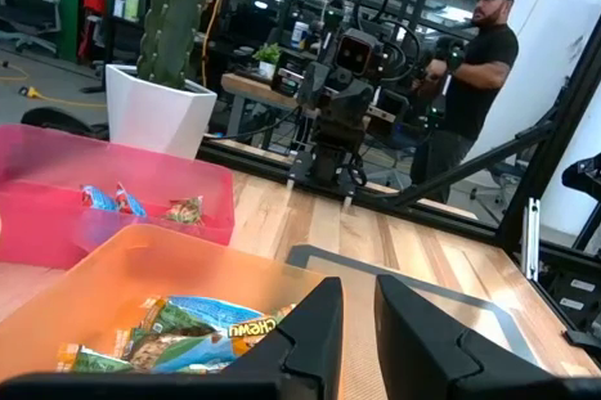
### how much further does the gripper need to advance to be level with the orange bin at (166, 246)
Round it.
23 cm.

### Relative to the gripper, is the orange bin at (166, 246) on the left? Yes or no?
Yes.

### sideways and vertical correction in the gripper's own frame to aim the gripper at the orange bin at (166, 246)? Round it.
14 cm to the left, 8 cm down.

